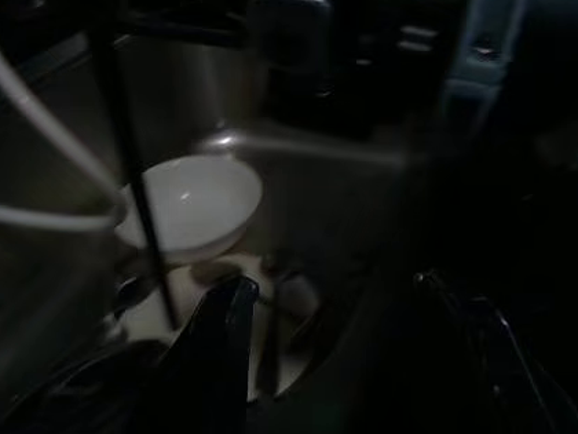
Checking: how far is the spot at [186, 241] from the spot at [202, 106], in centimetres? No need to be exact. 19 centimetres
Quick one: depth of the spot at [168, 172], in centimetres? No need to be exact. 57 centimetres
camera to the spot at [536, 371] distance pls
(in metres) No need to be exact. 0.08 metres
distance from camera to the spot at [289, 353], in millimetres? 466 millimetres
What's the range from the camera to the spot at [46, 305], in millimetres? 479 millimetres
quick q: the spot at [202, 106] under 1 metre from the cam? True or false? true
